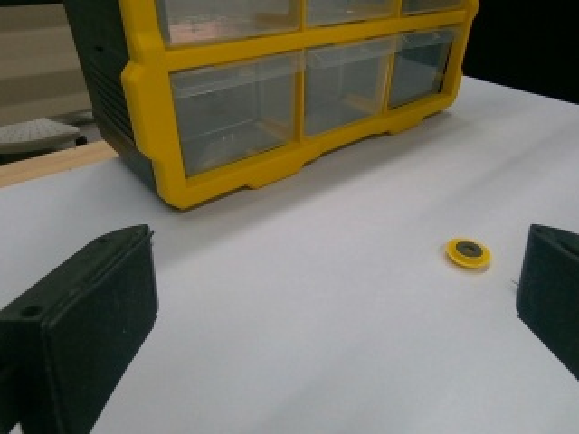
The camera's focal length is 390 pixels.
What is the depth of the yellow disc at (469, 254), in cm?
26.0
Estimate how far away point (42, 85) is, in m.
1.126
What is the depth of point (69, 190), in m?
0.336
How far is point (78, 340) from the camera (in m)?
0.065
